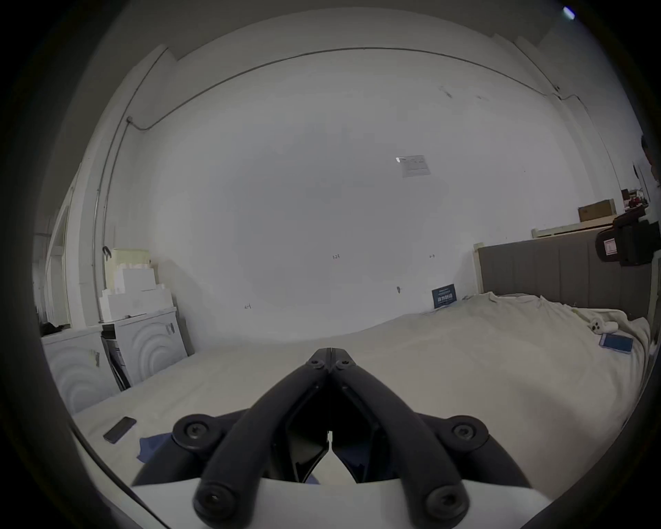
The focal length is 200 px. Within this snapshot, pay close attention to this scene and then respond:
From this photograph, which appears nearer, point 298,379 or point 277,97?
point 298,379

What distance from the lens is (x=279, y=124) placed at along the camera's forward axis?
122.3 centimetres

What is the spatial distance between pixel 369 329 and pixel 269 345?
617 mm

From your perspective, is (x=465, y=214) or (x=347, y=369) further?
(x=465, y=214)

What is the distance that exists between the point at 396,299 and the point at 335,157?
102.4 cm

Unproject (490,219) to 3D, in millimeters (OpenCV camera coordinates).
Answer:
(1209, -344, 1133)

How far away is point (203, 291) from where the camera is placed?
1236 mm

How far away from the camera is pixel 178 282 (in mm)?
1253

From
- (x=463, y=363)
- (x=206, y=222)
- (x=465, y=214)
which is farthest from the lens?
(x=206, y=222)

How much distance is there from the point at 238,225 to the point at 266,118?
916mm

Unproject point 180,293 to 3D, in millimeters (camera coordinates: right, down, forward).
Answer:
(-1200, 228, 1250)

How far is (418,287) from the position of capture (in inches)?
45.65

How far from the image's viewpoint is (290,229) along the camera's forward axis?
1.206 metres

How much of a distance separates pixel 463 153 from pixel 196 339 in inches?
101.49

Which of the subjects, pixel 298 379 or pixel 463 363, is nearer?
pixel 298 379

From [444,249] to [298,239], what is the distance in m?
0.957

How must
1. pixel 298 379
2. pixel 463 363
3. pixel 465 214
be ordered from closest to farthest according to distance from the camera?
pixel 298 379, pixel 463 363, pixel 465 214

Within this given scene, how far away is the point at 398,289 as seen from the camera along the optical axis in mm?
1166

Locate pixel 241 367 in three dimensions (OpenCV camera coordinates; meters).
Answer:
(-0.431, 0.493, 0.793)

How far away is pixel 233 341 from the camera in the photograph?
47.64 inches

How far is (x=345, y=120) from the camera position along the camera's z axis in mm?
1198

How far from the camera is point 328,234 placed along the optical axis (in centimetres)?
119.4

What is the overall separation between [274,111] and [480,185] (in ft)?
5.744
